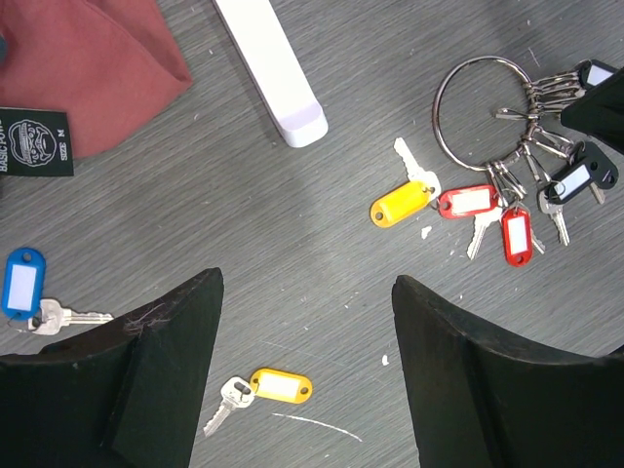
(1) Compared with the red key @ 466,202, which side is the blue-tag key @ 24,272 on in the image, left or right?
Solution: Left
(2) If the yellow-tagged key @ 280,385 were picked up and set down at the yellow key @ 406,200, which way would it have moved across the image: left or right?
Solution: Right
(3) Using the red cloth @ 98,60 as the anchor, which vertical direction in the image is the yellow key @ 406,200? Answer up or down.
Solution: Down
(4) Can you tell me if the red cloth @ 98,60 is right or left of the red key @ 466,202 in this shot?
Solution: Left
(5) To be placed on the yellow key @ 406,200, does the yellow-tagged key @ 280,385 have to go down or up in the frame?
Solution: Up
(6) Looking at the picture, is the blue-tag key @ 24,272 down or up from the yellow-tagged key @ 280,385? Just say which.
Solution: Up
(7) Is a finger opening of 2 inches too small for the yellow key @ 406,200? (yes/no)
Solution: No
